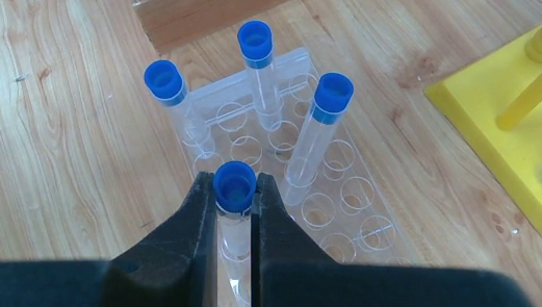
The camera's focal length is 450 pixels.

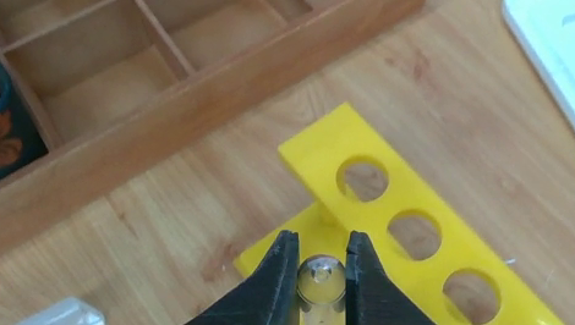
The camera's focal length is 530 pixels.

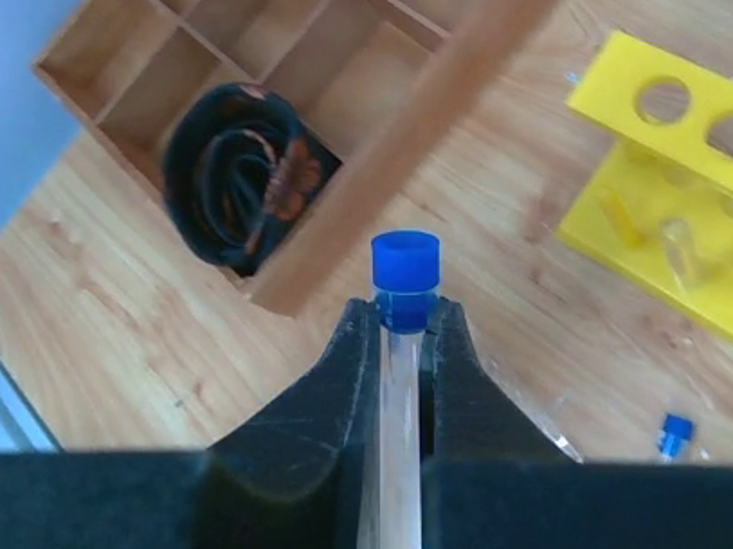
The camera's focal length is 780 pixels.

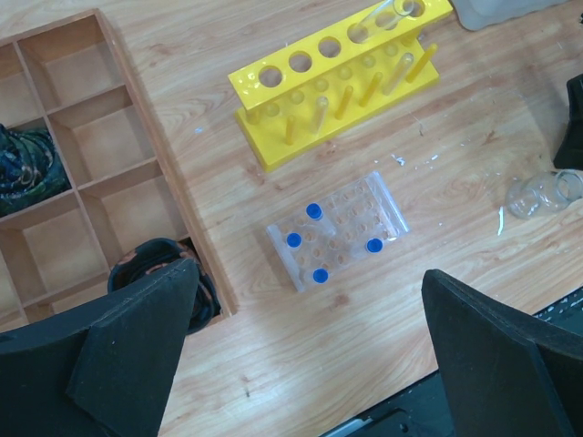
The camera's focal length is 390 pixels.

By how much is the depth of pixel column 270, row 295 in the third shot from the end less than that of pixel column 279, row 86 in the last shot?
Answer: 26.6cm
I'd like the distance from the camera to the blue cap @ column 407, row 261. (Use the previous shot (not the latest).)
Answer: 13.8cm
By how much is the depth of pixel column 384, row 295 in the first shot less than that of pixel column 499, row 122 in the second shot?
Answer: 29.3cm
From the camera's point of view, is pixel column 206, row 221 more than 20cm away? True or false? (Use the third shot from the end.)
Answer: true
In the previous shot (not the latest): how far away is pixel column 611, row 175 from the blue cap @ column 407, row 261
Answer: 26.5cm
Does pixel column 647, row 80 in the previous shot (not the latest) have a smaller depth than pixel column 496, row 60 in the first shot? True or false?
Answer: false
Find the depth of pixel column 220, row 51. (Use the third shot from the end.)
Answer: 37.1cm
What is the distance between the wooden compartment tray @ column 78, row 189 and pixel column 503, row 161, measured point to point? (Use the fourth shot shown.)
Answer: 46.4cm
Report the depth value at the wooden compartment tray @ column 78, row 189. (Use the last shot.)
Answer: 38.4cm
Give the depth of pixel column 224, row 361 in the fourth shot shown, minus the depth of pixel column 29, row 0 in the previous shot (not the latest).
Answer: -12.5cm
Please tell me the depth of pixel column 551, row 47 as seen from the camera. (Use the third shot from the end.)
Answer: 34.0cm
